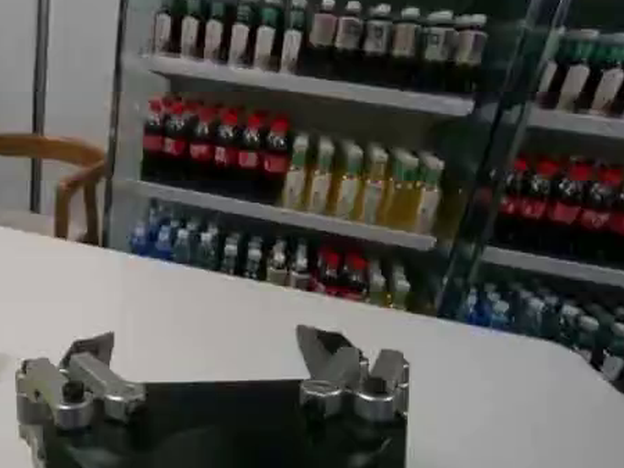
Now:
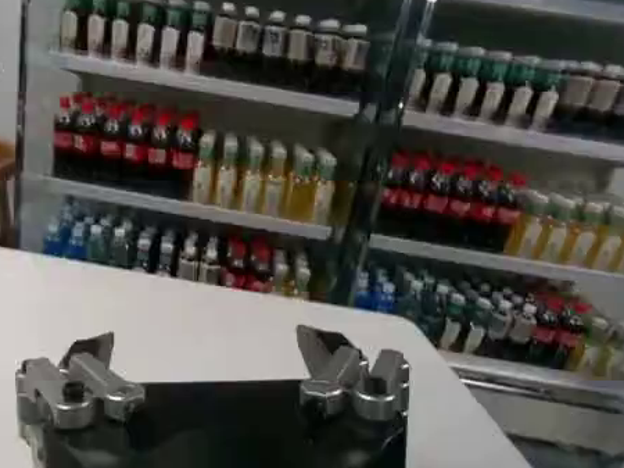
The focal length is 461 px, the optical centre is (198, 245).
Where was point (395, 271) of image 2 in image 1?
[509, 288]
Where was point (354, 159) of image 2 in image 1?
[465, 163]
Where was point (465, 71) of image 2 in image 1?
[607, 61]
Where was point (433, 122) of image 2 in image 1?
[564, 121]
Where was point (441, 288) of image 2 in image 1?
[569, 309]
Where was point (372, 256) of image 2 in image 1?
[484, 270]
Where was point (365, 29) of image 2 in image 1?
[483, 20]
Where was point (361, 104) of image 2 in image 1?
[476, 103]
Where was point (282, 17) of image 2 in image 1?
[387, 10]
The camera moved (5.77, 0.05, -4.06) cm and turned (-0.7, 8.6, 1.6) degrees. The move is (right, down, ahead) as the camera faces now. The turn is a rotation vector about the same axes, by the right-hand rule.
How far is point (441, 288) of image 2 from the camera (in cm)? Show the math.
Same point in image 1: (569, 309)
Lens distortion: small
Corrected for the turn = (569, 309) rotated by (0.7, -8.6, -1.6) degrees = (468, 289)
Disparity in x = 468 - 441 = 27 px
Pixels from centre = 468 - 198 = 270 px
Depth = (focal length × move right - pixels from centre × move ahead) / disparity = (461 × 5.77 - 270 × (-4.06)) / 27 = (2659.97 - (-1096.2)) / 27 = 3756.17 / 27 = 139.1 cm
